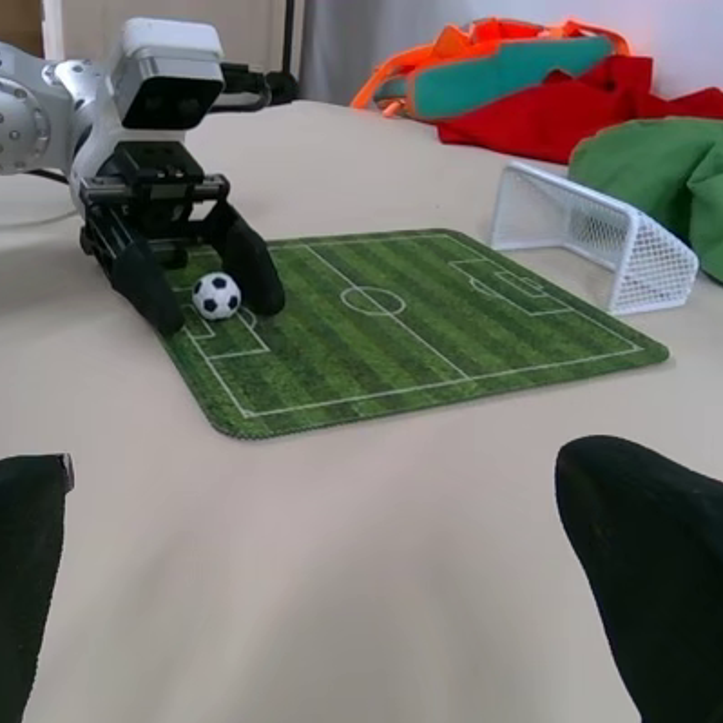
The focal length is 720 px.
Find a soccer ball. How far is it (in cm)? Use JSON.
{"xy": [216, 294], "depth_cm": 33.8}
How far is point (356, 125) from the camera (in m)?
0.810
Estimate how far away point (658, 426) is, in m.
0.293
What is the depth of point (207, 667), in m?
0.180
